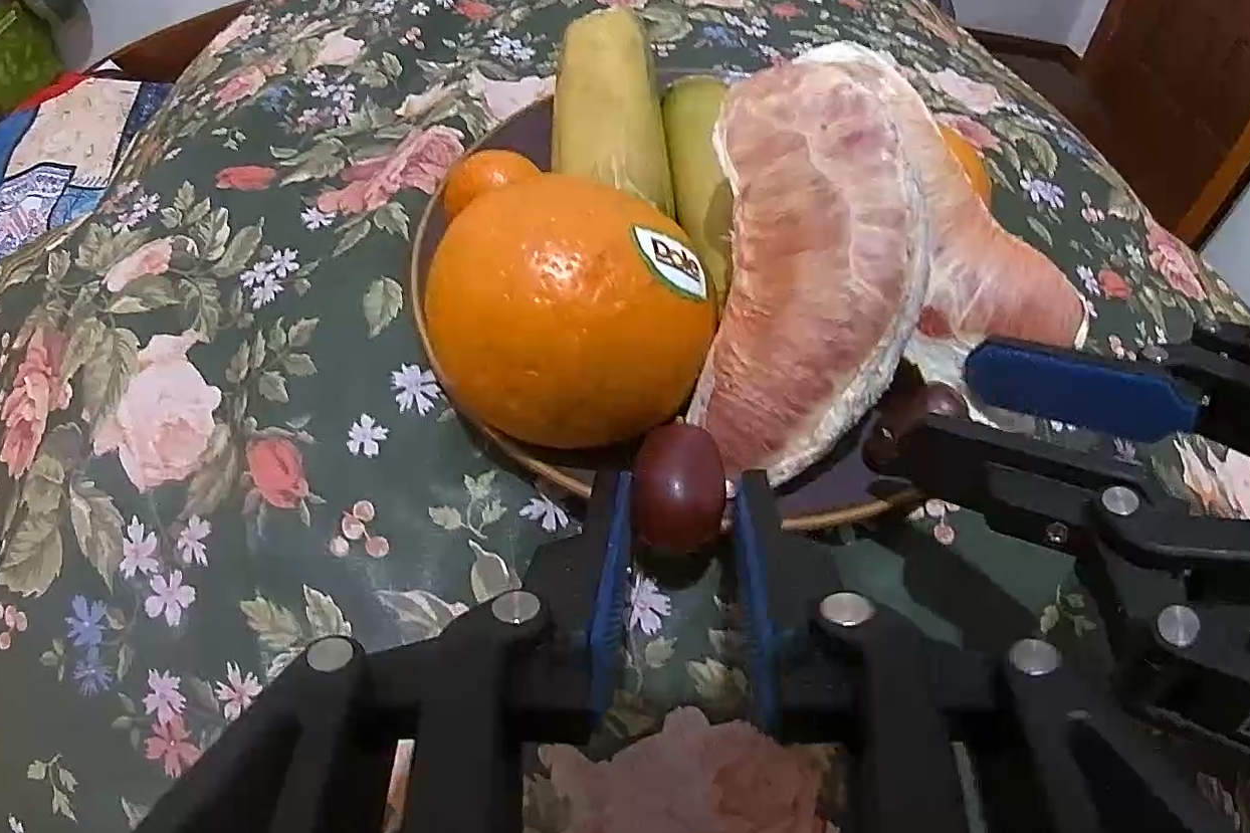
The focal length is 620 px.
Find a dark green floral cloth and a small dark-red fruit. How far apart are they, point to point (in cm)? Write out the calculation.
Dark green floral cloth: at (183, 390), depth ≈ 13.2 cm
Small dark-red fruit: at (680, 484), depth ≈ 11.4 cm
Difference across the image ≈ 14.3 cm
Depth difference = 13.2 - 11.4 = 1.8 cm
Total distance = √(difference across the image² + depth difference²) = √(14.3² + 1.8²) = 14.4 cm
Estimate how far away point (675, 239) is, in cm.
12.8
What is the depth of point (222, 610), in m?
0.104
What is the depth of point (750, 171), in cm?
13.5
